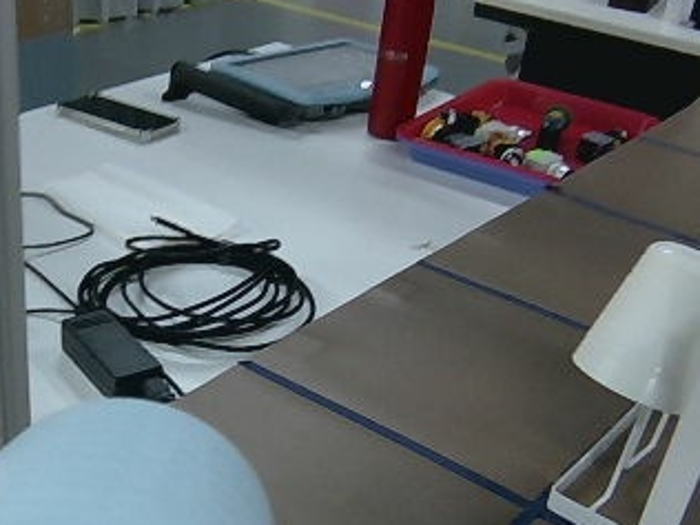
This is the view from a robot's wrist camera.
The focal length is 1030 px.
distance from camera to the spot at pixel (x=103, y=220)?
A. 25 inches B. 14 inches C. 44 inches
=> C
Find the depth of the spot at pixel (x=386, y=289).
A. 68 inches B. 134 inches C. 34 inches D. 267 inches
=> C
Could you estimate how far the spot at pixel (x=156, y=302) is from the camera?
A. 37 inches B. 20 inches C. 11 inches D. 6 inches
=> A
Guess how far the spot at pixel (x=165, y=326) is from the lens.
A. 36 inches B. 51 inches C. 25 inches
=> A
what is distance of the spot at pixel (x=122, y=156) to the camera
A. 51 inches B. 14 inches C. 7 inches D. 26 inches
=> A
